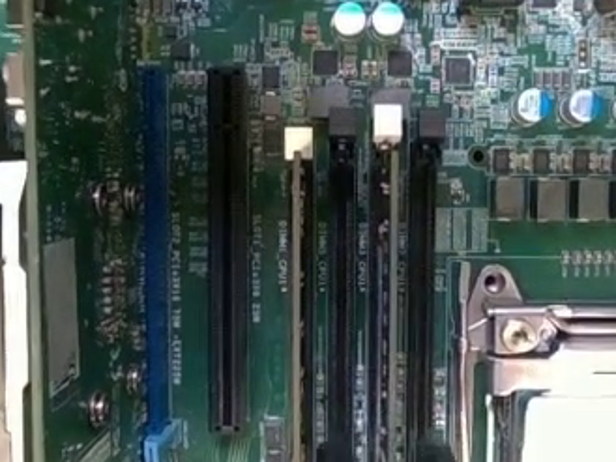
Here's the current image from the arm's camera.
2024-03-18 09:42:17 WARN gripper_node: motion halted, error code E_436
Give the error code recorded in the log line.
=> E_436
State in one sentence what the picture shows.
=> The picture shows a close-up of a green computer motherboard with expansion slots, memory slots and part of a metal processor bracket.
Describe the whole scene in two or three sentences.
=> A green circuit board fills the view, seen from above, with a long blue slot and a long black slot on the left. Several parallel memory slots run down the middle, two of them with white latches at the top. On the right are small cylindrical capacitors, a row of square grey components and part of a metal bracket around a pale surface.
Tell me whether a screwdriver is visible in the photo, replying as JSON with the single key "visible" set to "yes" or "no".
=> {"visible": "no"}
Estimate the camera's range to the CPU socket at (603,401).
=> 0.183 m
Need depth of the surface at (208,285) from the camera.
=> 0.189 m
